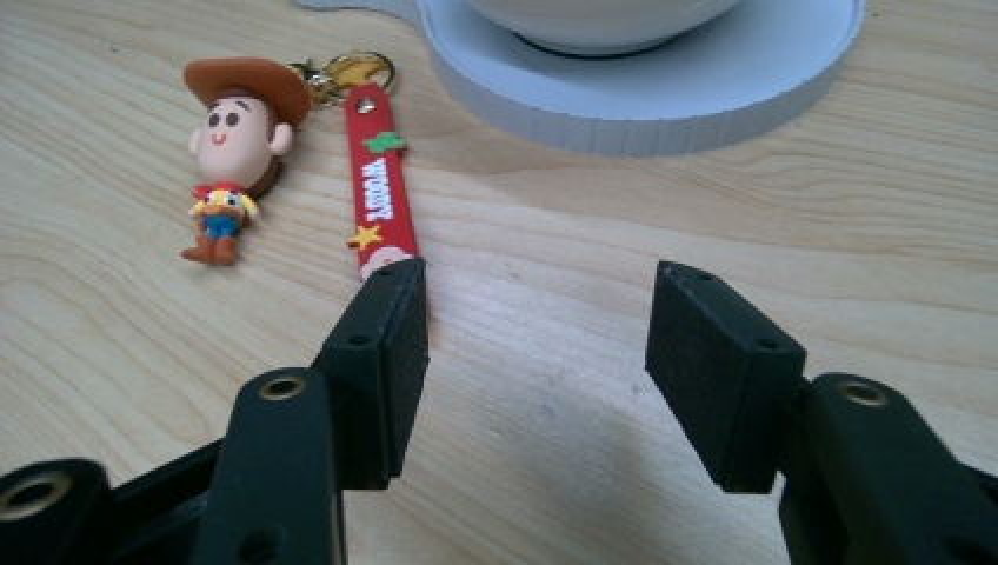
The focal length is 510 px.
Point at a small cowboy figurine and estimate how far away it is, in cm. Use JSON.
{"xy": [250, 90], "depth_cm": 17.1}
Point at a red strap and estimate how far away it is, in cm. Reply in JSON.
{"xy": [382, 241], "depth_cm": 14.6}
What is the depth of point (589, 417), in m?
0.126
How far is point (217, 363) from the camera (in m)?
0.144
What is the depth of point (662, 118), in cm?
16.1
